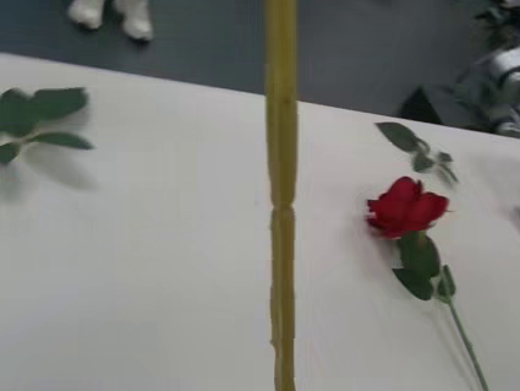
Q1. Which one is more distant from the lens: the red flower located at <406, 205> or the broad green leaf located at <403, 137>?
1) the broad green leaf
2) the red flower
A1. 1

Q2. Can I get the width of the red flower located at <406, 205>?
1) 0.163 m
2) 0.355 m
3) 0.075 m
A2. 3

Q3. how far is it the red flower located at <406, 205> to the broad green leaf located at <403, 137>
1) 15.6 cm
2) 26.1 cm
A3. 2

